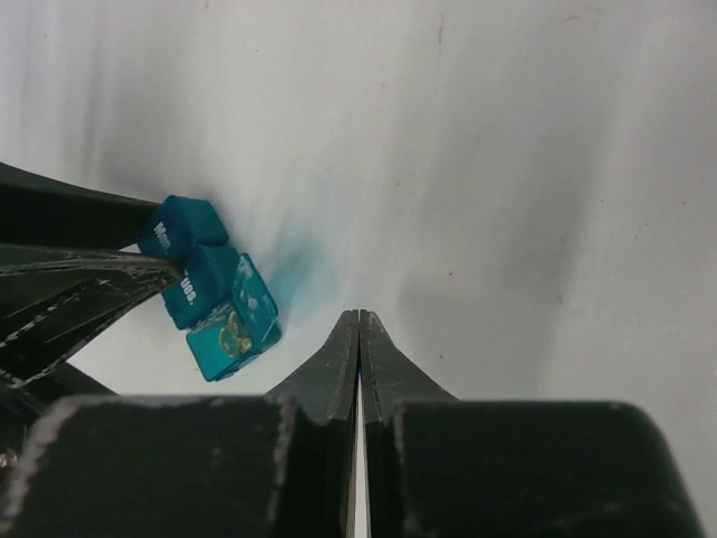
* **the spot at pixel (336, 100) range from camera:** 7.4 in
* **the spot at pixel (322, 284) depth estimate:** 7.8 in
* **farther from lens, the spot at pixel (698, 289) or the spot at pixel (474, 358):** The spot at pixel (474, 358)
